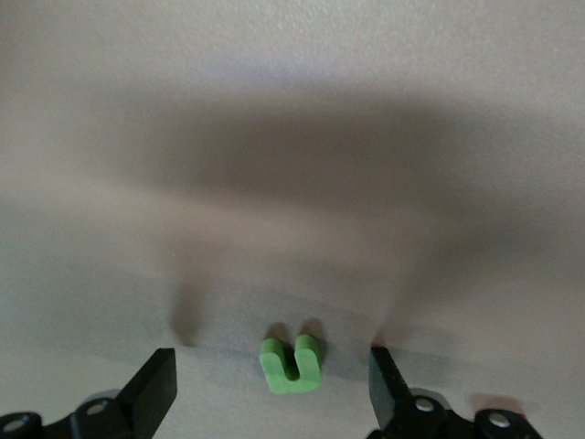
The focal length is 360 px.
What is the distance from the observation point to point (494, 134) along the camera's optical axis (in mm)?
108

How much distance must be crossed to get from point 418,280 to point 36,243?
0.145 m

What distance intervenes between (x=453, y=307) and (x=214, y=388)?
0.110 meters

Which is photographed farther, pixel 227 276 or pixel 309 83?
pixel 227 276

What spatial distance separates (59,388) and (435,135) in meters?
0.197

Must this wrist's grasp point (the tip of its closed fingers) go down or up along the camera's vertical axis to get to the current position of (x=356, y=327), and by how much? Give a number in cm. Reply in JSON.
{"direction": "up", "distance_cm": 2.0}

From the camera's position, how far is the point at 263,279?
135mm

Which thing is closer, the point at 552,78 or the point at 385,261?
the point at 552,78

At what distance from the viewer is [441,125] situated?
108mm

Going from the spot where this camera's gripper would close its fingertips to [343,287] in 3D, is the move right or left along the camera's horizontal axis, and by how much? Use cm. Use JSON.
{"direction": "right", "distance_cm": 2.8}

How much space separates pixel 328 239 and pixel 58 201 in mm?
98

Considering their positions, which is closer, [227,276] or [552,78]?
[552,78]

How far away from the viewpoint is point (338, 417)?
0.165 metres

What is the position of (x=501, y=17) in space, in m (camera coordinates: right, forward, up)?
(0.056, 0.095, 0.056)

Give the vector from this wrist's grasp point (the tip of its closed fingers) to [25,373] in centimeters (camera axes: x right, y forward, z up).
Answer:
(-11.6, 0.1, -0.8)

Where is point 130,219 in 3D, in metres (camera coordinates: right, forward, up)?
(-0.060, 0.128, 0.002)

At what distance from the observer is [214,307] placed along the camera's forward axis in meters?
0.142

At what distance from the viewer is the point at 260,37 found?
0.101 m

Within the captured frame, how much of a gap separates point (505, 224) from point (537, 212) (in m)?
0.010

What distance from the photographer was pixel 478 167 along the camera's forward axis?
0.112 metres

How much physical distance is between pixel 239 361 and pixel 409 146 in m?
0.112

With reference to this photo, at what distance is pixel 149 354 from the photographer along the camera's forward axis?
0.155 m

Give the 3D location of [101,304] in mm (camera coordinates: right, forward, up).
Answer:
(-80, 145, -33)

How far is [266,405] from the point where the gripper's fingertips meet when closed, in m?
0.023

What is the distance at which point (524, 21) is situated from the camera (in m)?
0.095
